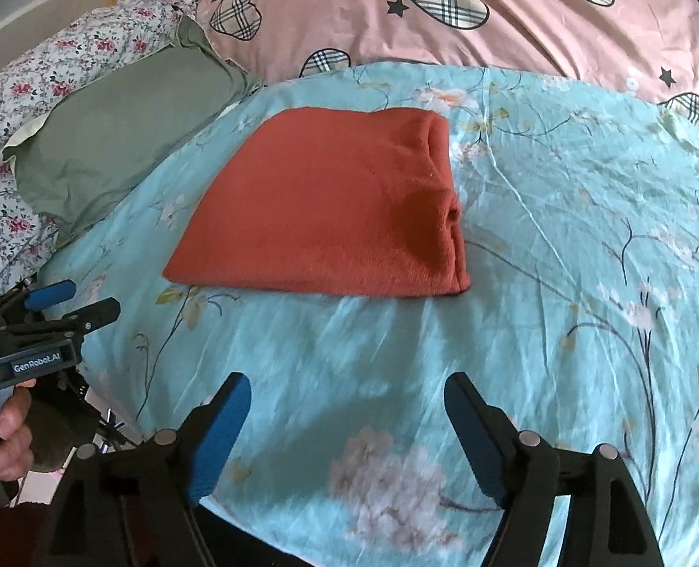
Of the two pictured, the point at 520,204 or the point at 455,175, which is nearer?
the point at 520,204

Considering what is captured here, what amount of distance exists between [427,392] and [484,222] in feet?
0.48

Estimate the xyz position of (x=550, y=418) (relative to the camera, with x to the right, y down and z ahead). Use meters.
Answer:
(0.091, 0.060, 0.106)

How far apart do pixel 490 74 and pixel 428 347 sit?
532 mm

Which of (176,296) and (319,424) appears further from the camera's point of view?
(176,296)

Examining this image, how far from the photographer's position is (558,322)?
0.14 metres

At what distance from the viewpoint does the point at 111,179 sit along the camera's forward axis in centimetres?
42.8

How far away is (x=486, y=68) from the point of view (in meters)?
0.42

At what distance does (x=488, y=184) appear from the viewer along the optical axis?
25.8cm

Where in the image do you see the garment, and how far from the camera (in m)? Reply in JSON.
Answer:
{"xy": [334, 212], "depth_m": 0.217}

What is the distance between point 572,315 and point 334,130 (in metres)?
0.30

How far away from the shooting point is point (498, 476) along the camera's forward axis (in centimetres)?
6.0

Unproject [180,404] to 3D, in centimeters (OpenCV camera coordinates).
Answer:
(-11.4, 8.1, 17.1)

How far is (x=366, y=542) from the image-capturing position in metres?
0.10

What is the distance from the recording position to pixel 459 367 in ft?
0.46

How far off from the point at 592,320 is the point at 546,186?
0.16m

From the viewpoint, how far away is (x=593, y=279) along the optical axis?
0.478 feet

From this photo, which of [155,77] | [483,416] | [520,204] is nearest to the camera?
[483,416]
